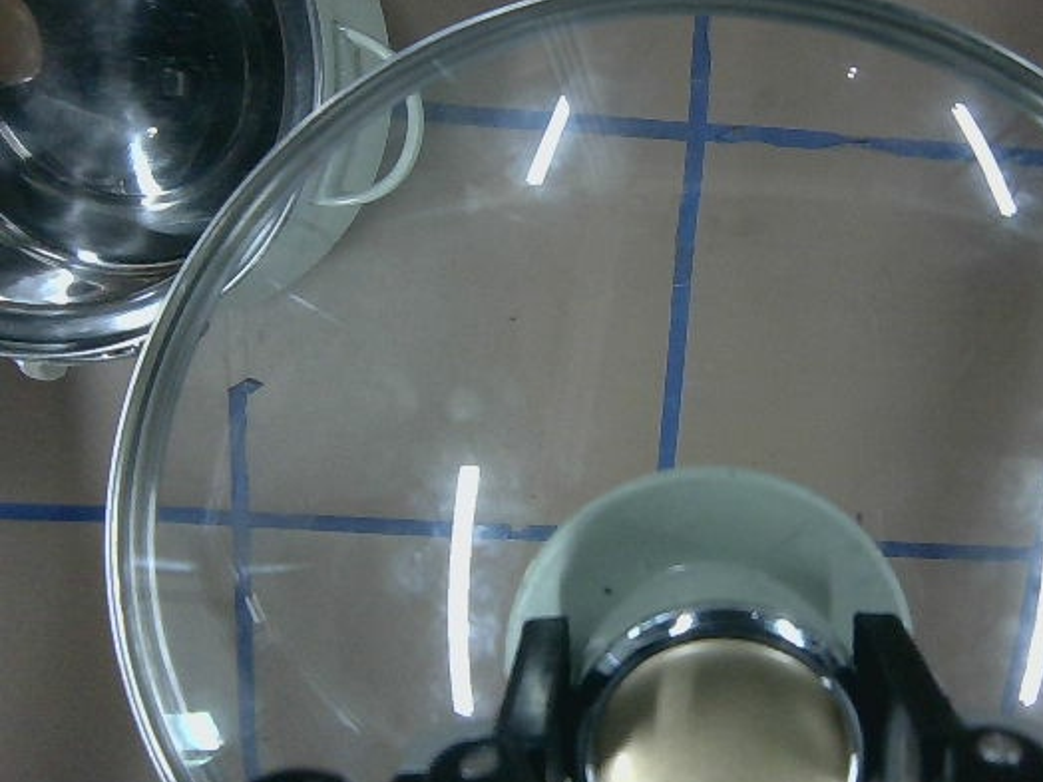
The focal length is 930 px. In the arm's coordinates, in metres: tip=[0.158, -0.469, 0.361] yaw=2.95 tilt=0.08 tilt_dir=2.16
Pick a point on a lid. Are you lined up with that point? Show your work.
Lid: at (781, 229)
Where the gripper would land: (709, 667)
Error right in the image: about 0.085 m
Error up in the image: about 0.055 m
Image right, in the arm's axes = (cos(yaw), sin(yaw)) = (cos(2.95), sin(2.95)) = (-0.982, 0.190)
Image up, in the arm's axes = (-sin(yaw), cos(yaw)) = (-0.190, -0.982)
Move = error right * image right + error up * image up = 0.085 * (-0.982, 0.190) + 0.055 * (-0.190, -0.982) = (-0.094, -0.038) m
New position = tip + move = (0.158, -0.469) + (-0.094, -0.038) = (0.064, -0.507) m
Distance to move = sqrt((-0.094)^2 + (-0.038)^2) = 0.101 m
Lined up (within 0.02 m)? 0.101 >= 0.02, so no
